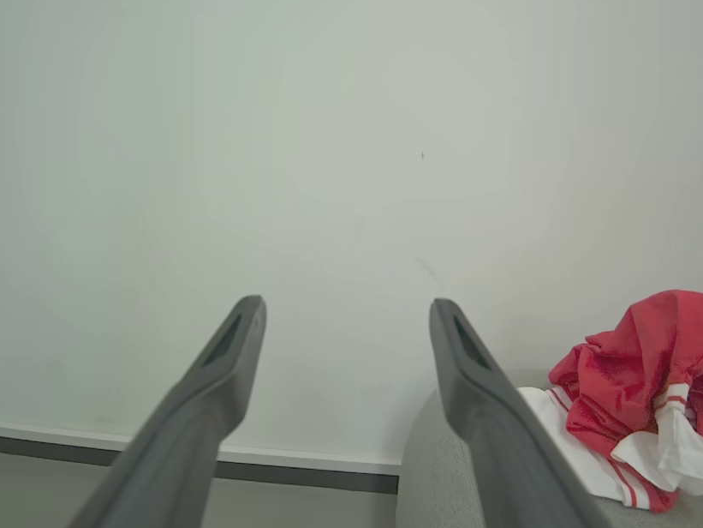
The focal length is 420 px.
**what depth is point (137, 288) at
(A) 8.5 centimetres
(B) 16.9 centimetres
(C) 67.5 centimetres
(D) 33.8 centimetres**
C

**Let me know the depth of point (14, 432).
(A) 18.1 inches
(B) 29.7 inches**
B

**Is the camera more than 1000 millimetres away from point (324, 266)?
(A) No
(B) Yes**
A

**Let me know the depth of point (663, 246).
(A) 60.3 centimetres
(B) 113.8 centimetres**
A

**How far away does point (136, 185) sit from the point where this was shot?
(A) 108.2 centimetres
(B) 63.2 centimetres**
B

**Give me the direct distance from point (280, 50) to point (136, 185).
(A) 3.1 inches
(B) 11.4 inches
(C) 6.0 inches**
B

